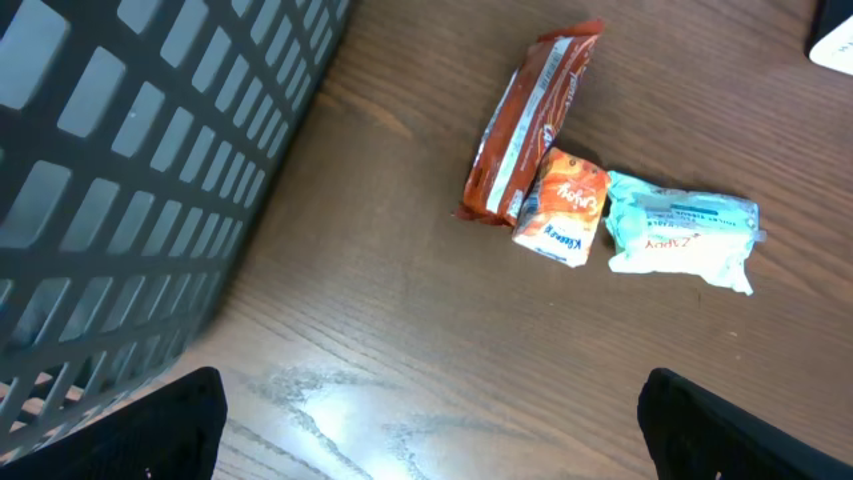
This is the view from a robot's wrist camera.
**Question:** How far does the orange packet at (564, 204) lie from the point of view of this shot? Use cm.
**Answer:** 31 centimetres

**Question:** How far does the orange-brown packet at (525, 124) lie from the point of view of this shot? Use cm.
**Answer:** 31 centimetres

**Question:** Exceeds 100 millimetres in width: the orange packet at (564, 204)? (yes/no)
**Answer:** no

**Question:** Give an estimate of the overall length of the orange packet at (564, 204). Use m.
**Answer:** 0.07 metres

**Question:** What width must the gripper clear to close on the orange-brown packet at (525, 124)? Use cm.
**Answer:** 5 centimetres

